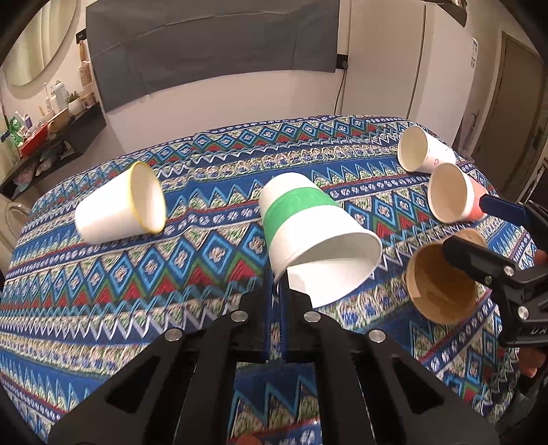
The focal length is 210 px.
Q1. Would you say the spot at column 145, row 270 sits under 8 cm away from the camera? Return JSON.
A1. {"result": false}

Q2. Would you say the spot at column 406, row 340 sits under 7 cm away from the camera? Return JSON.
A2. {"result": false}

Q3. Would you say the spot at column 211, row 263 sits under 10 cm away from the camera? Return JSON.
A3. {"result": false}

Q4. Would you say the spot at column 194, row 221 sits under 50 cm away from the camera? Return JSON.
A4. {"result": true}

